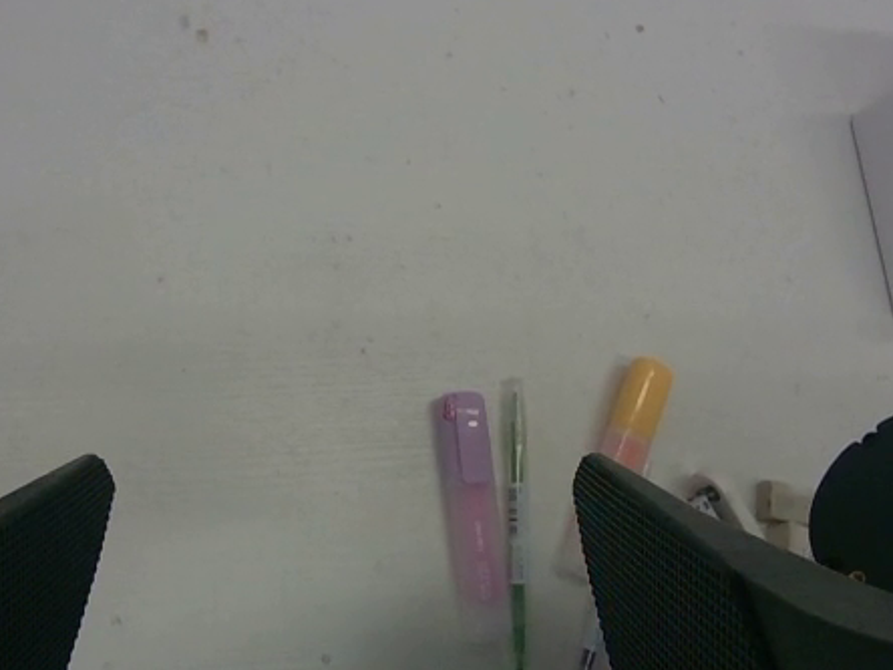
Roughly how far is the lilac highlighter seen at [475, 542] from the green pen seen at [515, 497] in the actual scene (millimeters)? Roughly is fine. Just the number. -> 33
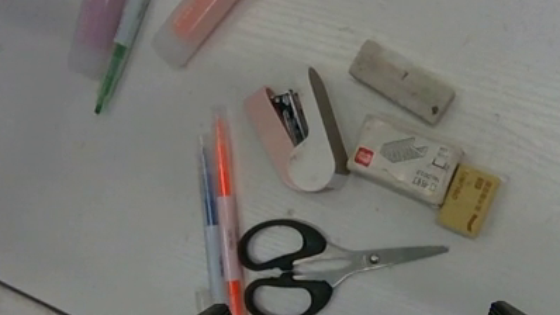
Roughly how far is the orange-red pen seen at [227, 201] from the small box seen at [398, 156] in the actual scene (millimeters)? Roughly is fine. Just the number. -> 104
